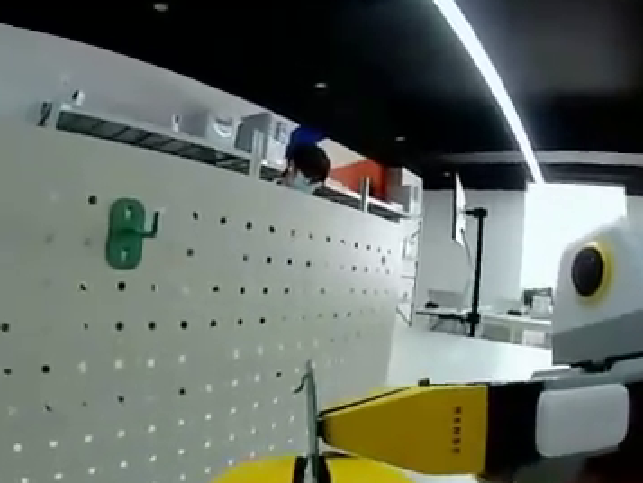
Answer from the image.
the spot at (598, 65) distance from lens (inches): 97.1
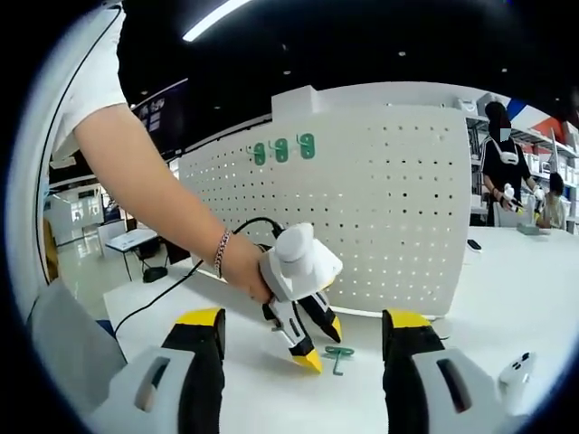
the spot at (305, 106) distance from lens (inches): 100.7
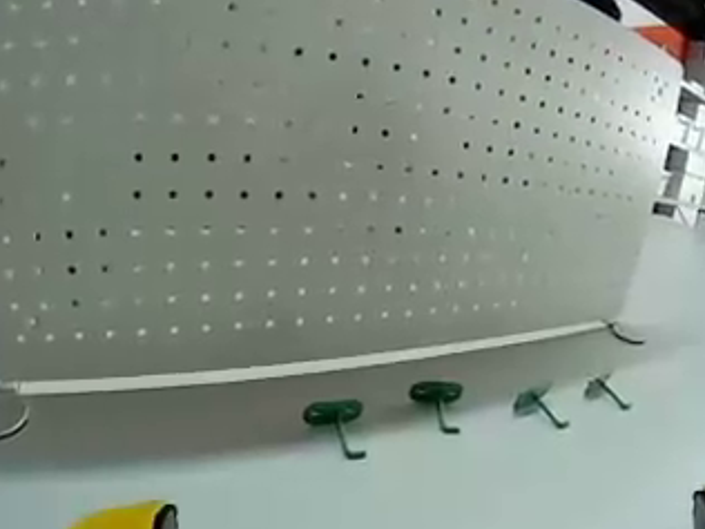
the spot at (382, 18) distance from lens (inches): 12.4
